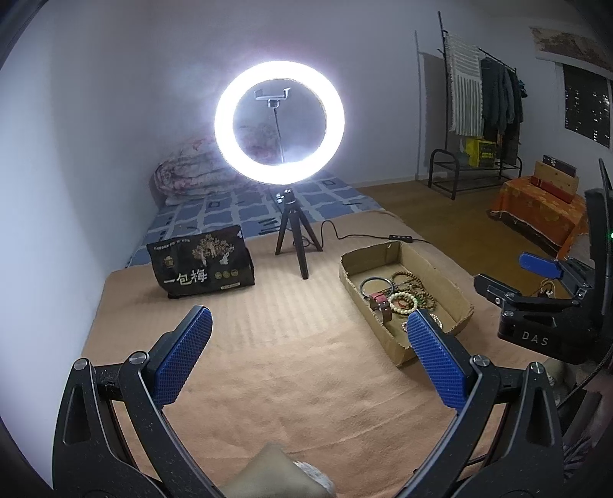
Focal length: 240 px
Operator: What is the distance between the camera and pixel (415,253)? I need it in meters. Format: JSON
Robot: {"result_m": 0.488}
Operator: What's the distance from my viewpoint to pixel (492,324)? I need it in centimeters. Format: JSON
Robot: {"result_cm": 35.0}
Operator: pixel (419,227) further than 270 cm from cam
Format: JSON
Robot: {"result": false}
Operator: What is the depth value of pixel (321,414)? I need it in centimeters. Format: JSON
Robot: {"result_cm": 27.2}
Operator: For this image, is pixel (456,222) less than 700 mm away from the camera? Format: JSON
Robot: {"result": false}
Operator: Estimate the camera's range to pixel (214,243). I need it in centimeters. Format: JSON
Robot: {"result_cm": 48.2}
